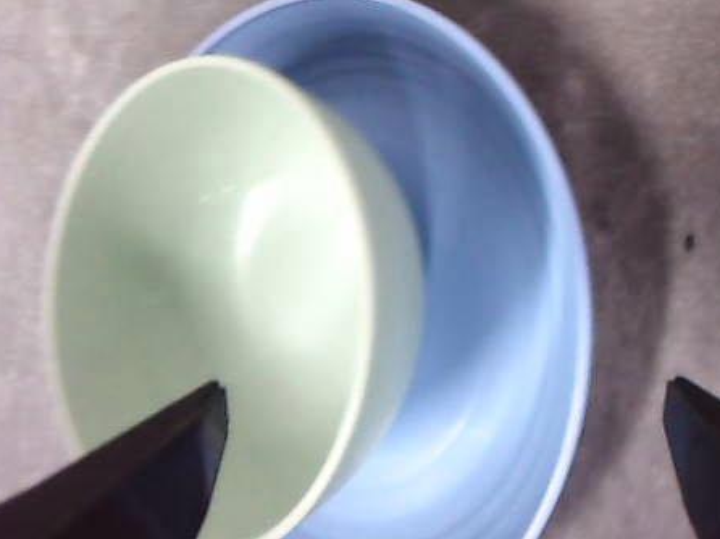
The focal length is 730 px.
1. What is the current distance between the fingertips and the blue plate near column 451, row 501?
10.6 cm.
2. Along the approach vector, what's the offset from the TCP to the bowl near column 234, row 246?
14.1 cm.
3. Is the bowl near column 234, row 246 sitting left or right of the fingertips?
Left.
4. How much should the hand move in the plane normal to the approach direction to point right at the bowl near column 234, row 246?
Left: 7.7 cm, down: 3.0 cm.
